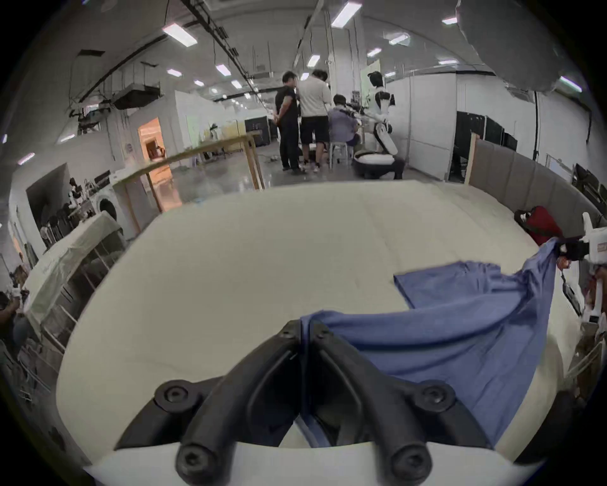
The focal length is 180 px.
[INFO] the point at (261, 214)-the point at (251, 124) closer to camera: the point at (261, 214)
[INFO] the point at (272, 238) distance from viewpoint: 0.5m
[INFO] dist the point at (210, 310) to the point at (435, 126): 3.4m
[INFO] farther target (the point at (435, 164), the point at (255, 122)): the point at (255, 122)
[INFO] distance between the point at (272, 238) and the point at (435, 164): 3.0m
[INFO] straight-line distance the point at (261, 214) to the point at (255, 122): 7.6m
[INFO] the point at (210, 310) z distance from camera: 0.3m
